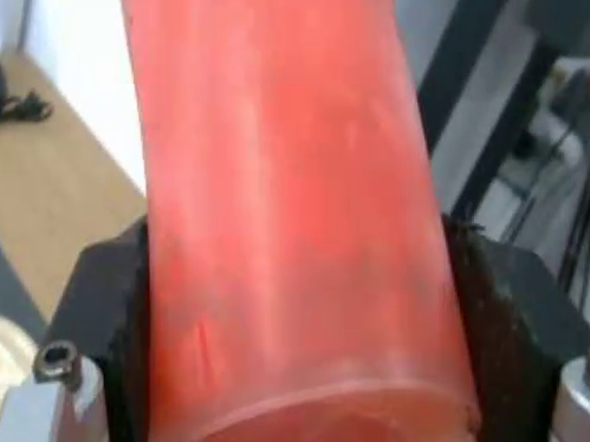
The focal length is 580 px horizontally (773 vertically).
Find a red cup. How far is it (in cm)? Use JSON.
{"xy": [284, 175], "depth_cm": 10.2}
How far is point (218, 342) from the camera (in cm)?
9.8
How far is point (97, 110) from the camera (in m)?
0.88
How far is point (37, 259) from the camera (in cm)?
68.7
